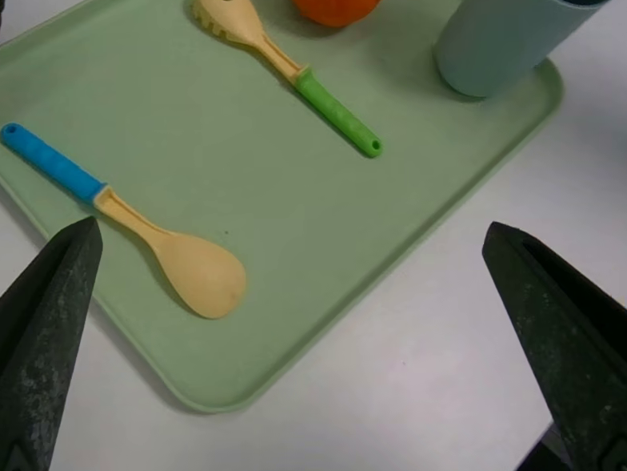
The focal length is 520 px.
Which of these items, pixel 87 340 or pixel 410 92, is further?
pixel 410 92

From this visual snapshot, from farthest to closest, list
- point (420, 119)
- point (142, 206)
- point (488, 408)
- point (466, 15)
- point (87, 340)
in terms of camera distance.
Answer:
1. point (420, 119)
2. point (466, 15)
3. point (488, 408)
4. point (142, 206)
5. point (87, 340)

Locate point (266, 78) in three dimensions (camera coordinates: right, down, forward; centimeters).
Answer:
(-3.4, -11.0, 36.7)

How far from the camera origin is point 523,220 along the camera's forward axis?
389 millimetres

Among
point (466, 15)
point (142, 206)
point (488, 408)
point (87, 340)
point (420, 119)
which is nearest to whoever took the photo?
point (87, 340)

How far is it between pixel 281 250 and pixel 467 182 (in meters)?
0.149

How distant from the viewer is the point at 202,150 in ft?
1.100

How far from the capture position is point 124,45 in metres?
0.345

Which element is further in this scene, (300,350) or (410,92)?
(410,92)

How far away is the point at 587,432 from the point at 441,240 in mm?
276

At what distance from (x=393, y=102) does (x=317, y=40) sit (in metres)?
0.074

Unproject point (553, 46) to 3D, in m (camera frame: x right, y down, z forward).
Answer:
(0.152, -0.121, 0.354)

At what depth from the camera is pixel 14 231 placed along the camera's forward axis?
287 mm

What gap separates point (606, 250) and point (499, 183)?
0.303ft

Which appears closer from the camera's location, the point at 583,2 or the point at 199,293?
the point at 199,293

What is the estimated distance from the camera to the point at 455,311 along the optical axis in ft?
1.149

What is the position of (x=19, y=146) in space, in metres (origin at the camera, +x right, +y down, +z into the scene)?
(-0.177, -0.054, 0.294)

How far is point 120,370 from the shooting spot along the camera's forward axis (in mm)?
279

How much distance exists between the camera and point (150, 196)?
31.5cm

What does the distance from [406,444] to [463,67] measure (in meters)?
0.259

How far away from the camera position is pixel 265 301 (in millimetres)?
313

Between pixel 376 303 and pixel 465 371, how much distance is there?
7.0 centimetres

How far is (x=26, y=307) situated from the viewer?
0.286ft
